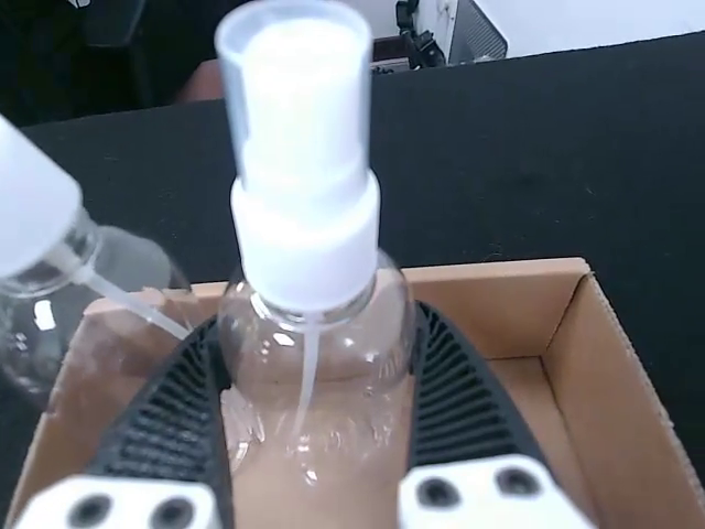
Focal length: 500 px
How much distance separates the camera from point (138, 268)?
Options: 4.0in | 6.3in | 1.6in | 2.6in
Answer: 4.0in
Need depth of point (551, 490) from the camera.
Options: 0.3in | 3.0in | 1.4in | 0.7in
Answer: 3.0in
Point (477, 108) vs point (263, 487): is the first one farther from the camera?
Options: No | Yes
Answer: Yes
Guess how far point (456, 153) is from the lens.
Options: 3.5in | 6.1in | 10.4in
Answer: 10.4in
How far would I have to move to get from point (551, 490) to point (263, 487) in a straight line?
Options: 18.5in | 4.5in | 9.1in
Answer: 4.5in
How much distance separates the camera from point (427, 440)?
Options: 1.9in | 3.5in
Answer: 3.5in
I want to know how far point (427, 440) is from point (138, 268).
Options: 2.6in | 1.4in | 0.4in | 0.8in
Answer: 2.6in
